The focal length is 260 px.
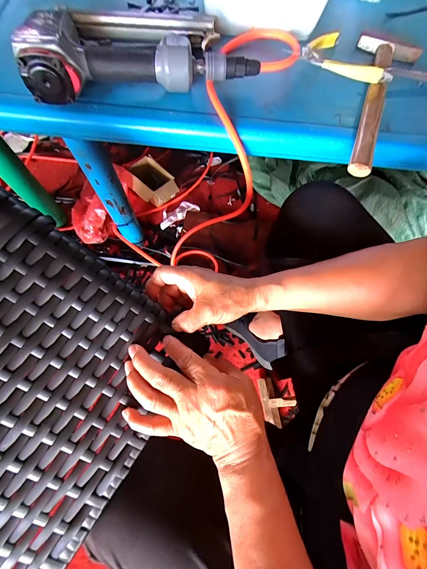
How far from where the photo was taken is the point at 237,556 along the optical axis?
20.0 centimetres

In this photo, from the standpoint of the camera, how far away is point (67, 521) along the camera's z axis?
24.1cm

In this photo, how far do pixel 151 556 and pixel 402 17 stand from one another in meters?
0.84

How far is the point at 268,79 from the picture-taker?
360 mm

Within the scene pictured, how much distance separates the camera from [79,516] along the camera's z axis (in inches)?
9.70

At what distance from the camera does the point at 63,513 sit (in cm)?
24.1

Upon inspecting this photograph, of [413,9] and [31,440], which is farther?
[413,9]

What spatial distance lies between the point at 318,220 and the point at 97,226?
26.51 inches

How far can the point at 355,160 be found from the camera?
30.4cm

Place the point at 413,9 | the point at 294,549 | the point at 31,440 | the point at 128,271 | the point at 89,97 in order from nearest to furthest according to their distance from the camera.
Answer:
1. the point at 294,549
2. the point at 31,440
3. the point at 89,97
4. the point at 413,9
5. the point at 128,271

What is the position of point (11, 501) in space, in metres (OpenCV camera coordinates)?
(-0.171, 0.184, 0.225)

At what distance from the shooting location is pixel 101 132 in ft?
1.15

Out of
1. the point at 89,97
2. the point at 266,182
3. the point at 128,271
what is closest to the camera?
the point at 89,97

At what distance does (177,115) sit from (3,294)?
0.29 meters

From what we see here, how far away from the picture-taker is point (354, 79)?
1.167 ft

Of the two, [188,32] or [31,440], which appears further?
[188,32]

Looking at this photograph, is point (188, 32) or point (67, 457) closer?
point (67, 457)

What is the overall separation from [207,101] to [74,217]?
63.0 cm

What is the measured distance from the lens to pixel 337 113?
35.7cm

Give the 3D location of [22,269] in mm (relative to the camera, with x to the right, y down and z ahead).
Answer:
(-167, -13, 230)

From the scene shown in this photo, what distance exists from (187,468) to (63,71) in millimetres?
461

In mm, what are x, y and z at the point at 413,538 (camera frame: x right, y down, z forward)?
(102, 130, 135)

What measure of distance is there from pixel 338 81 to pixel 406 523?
46.9 cm
